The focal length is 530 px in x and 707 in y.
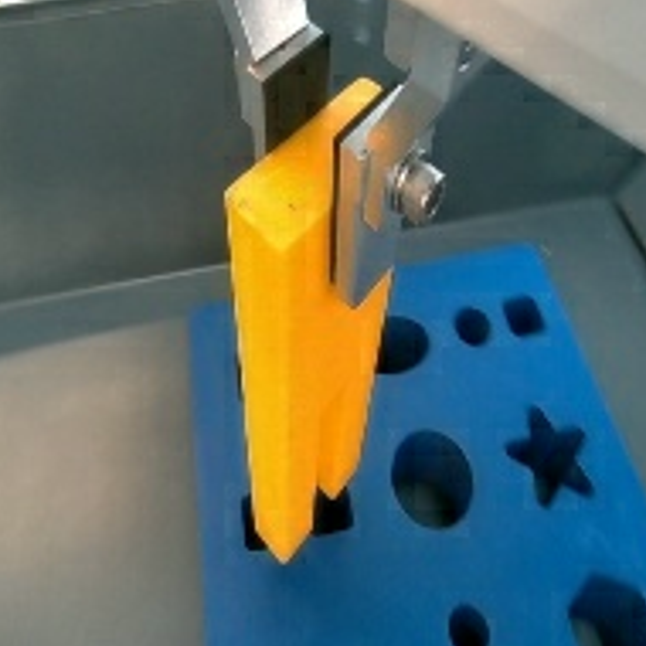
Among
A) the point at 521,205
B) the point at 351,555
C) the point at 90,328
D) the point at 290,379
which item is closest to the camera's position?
the point at 290,379

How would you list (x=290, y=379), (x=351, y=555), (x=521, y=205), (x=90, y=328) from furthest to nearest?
(x=521, y=205), (x=90, y=328), (x=351, y=555), (x=290, y=379)

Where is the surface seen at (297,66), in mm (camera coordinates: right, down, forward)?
(-6, -46, 129)

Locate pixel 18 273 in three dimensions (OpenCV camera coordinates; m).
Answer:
(-0.222, -0.027, 0.376)

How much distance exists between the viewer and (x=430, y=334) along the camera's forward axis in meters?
0.322

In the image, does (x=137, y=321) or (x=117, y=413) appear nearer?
(x=117, y=413)

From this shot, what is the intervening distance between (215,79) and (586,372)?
265 mm

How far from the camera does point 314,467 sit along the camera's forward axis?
20.4cm

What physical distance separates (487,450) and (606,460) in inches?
2.49

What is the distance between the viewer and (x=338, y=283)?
0.474 feet

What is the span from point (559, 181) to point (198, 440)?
32.9cm

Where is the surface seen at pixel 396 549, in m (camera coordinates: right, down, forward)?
(0.036, 0.084, 0.261)

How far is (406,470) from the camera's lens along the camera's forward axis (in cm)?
31.3

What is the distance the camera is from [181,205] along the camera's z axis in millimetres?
380

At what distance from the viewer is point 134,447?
0.335 meters

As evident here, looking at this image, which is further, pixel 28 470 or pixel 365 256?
pixel 28 470

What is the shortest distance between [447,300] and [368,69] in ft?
0.433

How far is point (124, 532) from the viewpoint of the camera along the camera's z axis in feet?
1.015

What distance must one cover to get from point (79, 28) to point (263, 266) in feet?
0.825

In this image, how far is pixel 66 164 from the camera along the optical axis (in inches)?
13.65

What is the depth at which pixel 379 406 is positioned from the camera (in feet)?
0.979

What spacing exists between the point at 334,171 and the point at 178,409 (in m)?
0.254
